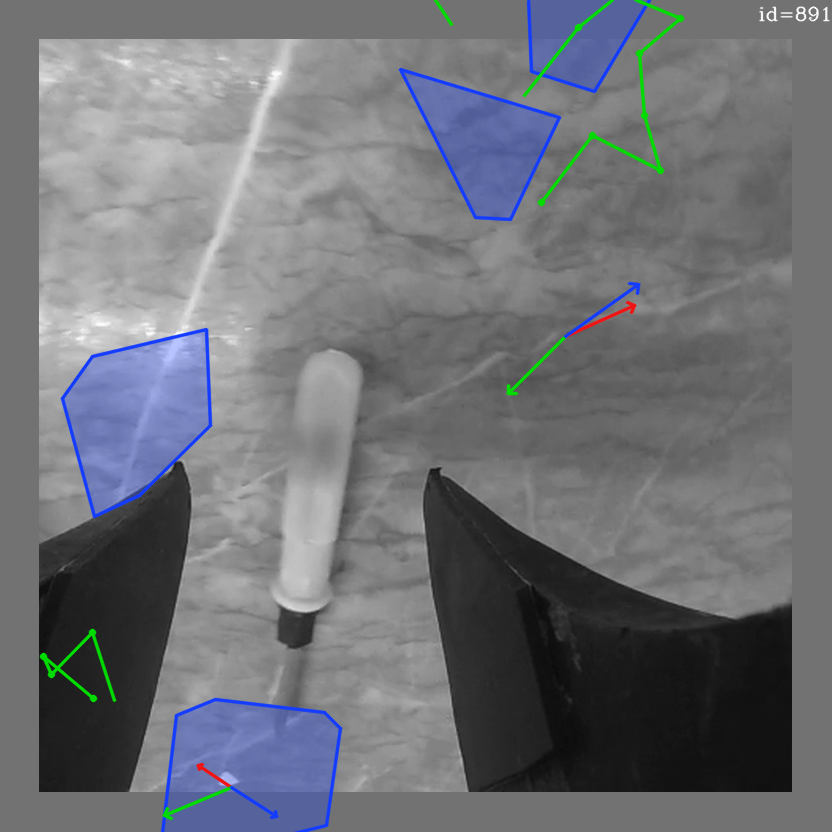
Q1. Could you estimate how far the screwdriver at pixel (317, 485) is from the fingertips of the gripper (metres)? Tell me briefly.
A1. Approximately 0.025 metres.

